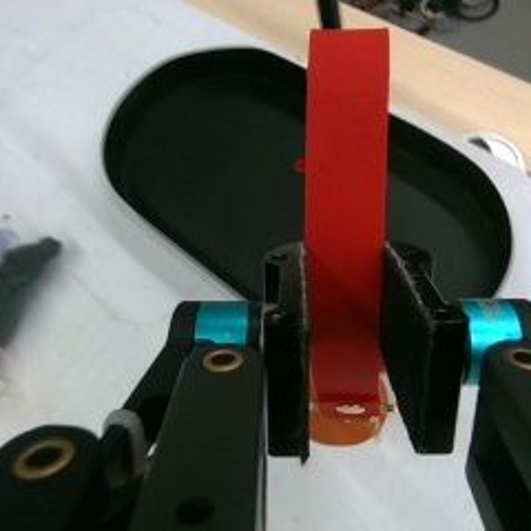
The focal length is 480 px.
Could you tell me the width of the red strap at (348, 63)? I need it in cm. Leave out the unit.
1.6
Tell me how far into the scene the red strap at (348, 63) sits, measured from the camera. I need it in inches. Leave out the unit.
3.7
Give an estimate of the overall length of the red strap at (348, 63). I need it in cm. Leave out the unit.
8.8
